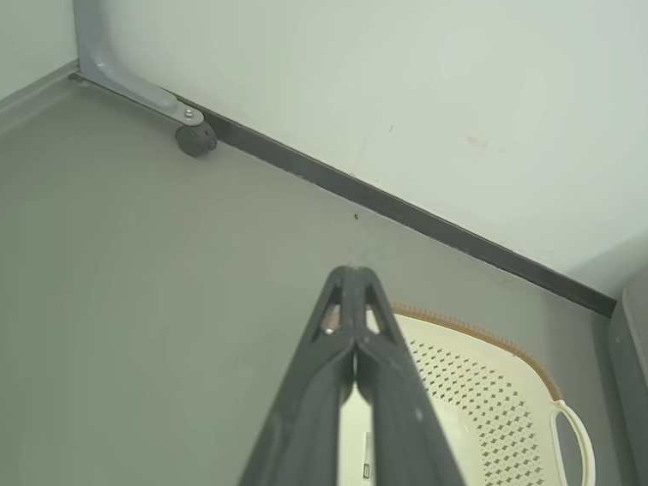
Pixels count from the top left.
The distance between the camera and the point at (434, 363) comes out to 520 millimetres.
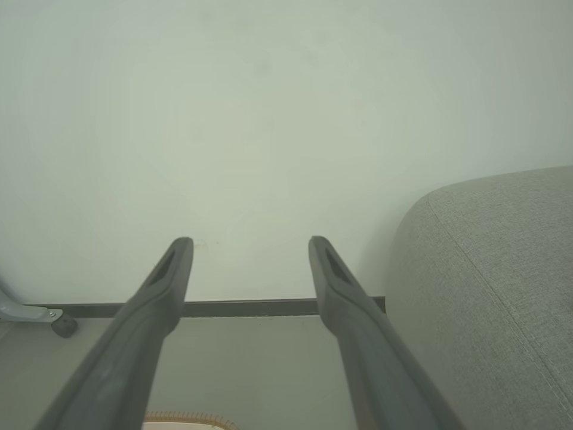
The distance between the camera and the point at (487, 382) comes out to 224 millimetres.
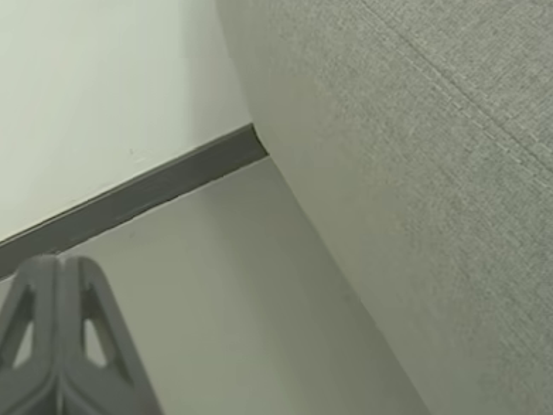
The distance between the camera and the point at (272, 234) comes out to 702 millimetres.
